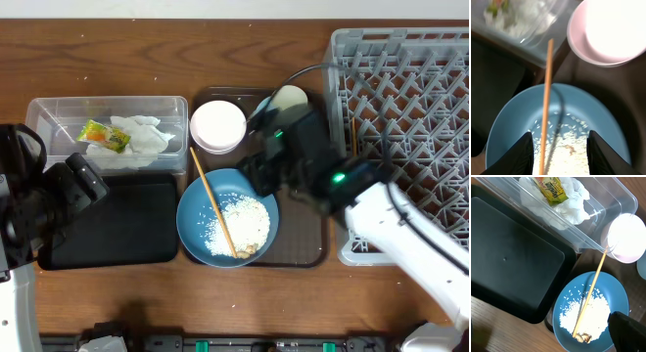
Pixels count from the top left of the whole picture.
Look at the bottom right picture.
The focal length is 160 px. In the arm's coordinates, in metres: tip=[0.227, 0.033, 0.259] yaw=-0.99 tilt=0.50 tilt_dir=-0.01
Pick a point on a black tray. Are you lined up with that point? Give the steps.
Black tray: at (499, 257)
Going straight down, the gripper lands at: (503, 273)
Gap right in the picture ≈ -0.009 m
Gap up in the picture ≈ 0.037 m
Picture right, in the arm's axes = (cos(yaw), sin(yaw)) = (cos(-0.99), sin(-0.99)) = (0.549, -0.836)
Picture up, in the arm's axes = (-sin(yaw), cos(yaw)) = (0.836, 0.549)
Move = gap right × picture right + gap up × picture up = -0.009 × (0.549, -0.836) + 0.037 × (0.836, 0.549) = (0.026, 0.028) m
New position = tip + move = (0.227, 0.033) + (0.026, 0.028) = (0.253, 0.061) m
Length of the move = √(0.026² + 0.028²) = 0.038 m
Lined up (within 0.02 m)? 0.038 ≥ 0.02, so no
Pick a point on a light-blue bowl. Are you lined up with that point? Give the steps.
Light-blue bowl: at (644, 266)
Going straight down, the gripper lands at: (503, 273)
Gap right in the picture ≈ 0.365 m
Gap up in the picture ≈ 0.017 m
Picture right, in the arm's axes = (cos(yaw), sin(yaw)) = (cos(-0.99), sin(-0.99)) = (0.549, -0.836)
Picture up, in the arm's axes = (-sin(yaw), cos(yaw)) = (0.836, 0.549)
Move = gap right × picture right + gap up × picture up = 0.365 × (0.549, -0.836) + 0.017 × (0.836, 0.549) = (0.215, -0.296) m
New position = tip + move = (0.227, 0.033) + (0.215, -0.296) = (0.442, -0.263) m
Length of the move = √(0.215² + (-0.296)²) = 0.366 m
Lined up (within 0.02 m)? 0.366 ≥ 0.02, so no
